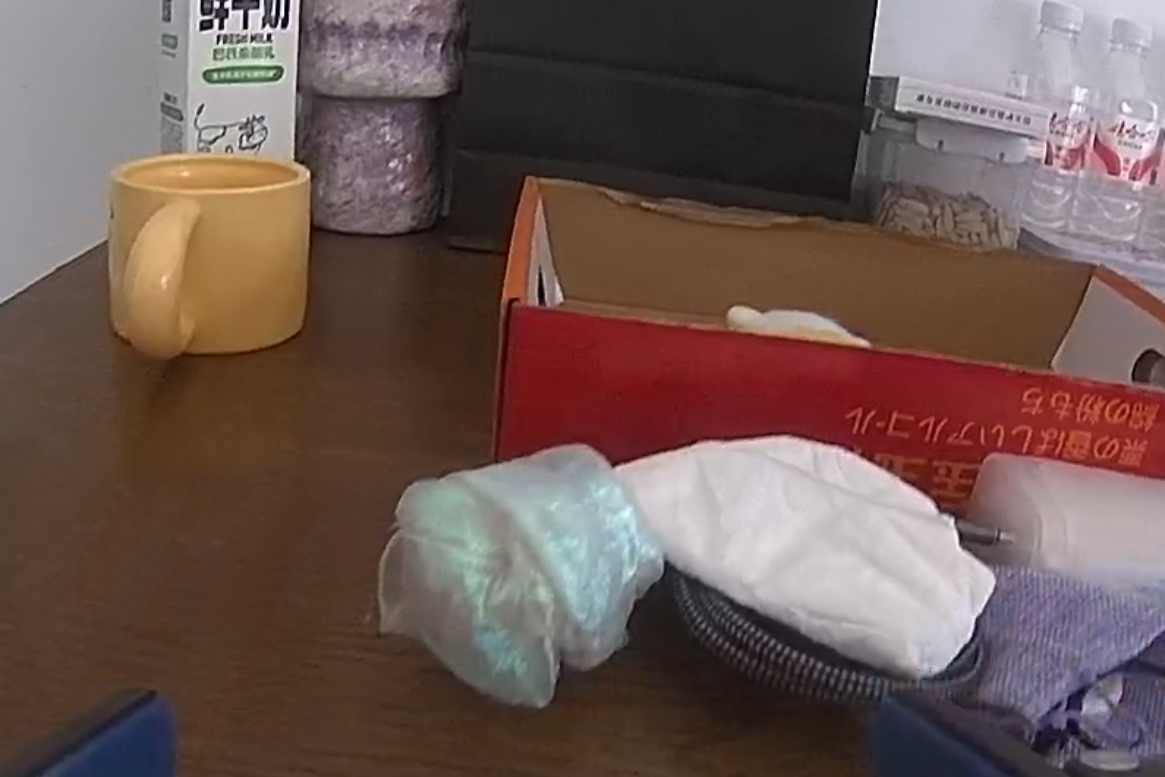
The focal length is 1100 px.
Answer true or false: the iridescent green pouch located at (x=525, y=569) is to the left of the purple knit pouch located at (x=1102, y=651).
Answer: true
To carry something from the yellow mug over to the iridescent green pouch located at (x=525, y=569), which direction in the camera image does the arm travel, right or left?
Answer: right
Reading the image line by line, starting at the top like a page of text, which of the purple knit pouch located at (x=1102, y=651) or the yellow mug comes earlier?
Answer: the yellow mug
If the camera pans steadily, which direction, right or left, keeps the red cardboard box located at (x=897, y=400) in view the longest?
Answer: right
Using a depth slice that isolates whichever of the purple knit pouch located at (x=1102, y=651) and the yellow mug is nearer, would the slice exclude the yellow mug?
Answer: yes
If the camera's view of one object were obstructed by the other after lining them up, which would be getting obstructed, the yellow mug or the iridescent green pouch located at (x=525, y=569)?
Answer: the yellow mug
